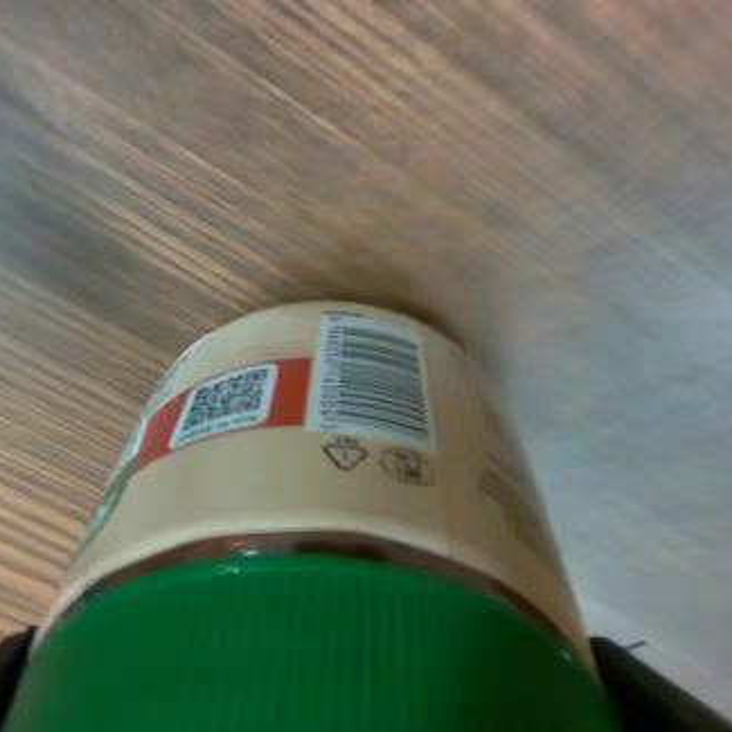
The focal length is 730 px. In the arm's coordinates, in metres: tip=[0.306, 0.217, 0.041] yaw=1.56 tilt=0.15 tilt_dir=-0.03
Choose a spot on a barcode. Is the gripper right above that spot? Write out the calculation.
Barcode: at (368, 393)
Spot straight below the gripper: (315, 425)
Offset right in the image: about 0.007 m
Offset up in the image: about 0.031 m
Image right, in the arm's axes = (cos(yaw), sin(yaw)) = (cos(1.56), sin(1.56)) = (0.011, 1.000)
Image up, in the arm's axes = (-sin(yaw), cos(yaw)) = (-1.000, 0.011)
Move = offset right * image right + offset up * image up = 0.007 * (0.011, 1.000) + 0.031 * (-1.000, 0.011) = (-0.031, 0.007) m
Target = tip + move = (0.306, 0.217) + (-0.031, 0.007) = (0.275, 0.224) m
Distance to move = sqrt((-0.031)^2 + 0.007^2) = 0.032 m
Lined up (within 0.02 m)? 0.032 >= 0.02, so no
